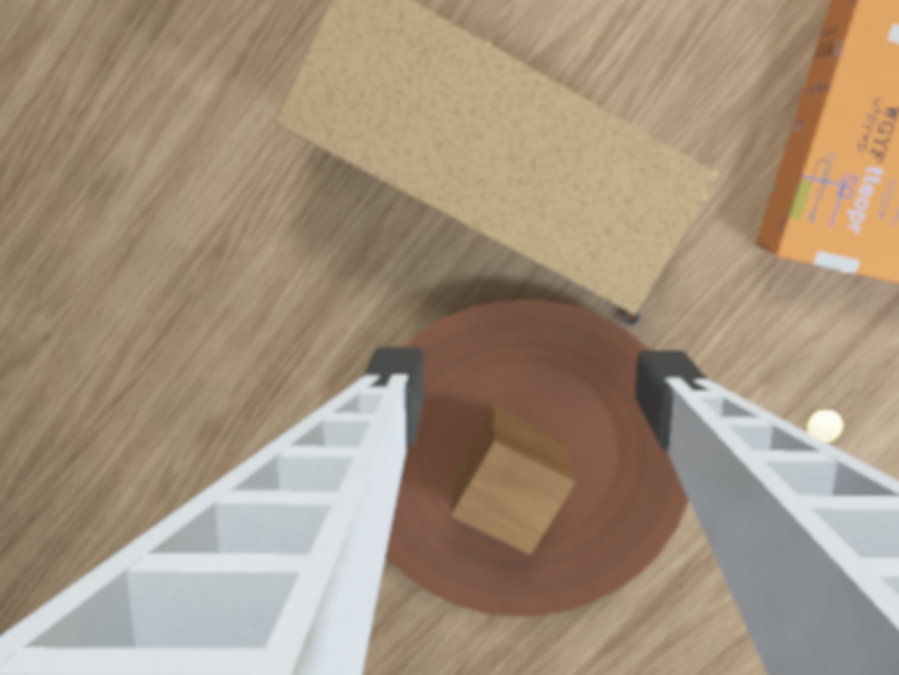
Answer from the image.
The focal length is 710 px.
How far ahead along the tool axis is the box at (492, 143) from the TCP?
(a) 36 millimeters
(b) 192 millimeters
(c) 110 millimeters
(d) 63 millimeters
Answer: b
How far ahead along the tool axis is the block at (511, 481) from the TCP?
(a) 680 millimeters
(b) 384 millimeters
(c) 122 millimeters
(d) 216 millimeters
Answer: d
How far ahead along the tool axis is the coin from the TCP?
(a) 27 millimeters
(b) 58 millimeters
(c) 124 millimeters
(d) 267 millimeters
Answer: d
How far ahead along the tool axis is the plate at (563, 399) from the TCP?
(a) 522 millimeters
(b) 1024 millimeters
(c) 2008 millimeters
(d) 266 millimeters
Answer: d
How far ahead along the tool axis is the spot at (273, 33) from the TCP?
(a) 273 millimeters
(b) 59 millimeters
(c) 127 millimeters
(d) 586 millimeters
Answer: a
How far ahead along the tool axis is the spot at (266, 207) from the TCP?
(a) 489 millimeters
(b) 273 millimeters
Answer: b
